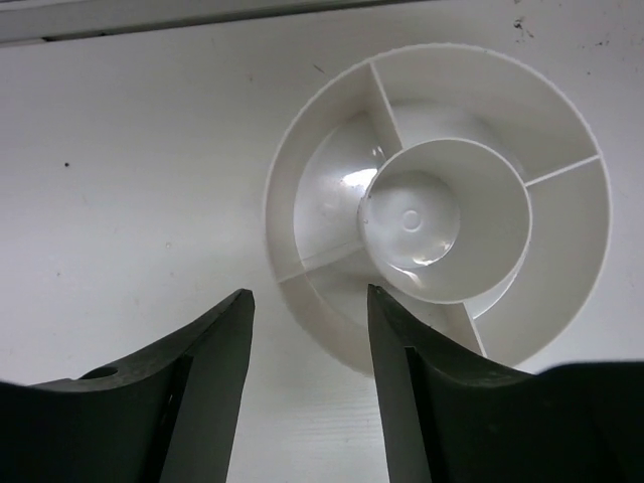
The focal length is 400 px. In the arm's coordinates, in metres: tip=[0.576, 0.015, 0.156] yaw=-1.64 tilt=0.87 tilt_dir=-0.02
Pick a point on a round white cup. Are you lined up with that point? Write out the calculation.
Round white cup: at (446, 211)
Where the gripper would land if lowered vertically: (328, 273)
Gap right in the picture ≈ 0.074 m
Gap up in the picture ≈ 0.038 m
Picture right, in the arm's axes = (cos(yaw), sin(yaw)) = (cos(-1.64), sin(-1.64)) = (-0.069, -0.998)
Picture up, in the arm's axes = (-sin(yaw), cos(yaw)) = (0.998, -0.069)
Move = gap right × picture right + gap up × picture up = 0.074 × (-0.069, -0.998) + 0.038 × (0.998, -0.069) = (0.033, -0.076) m
Goal = tip + move = (0.576, 0.015) + (0.033, -0.076) = (0.609, -0.061) m
Length of the move = √(0.033² + (-0.076)²) = 0.083 m
Lined up (within 0.02 m)? 0.083 ≥ 0.02, so no
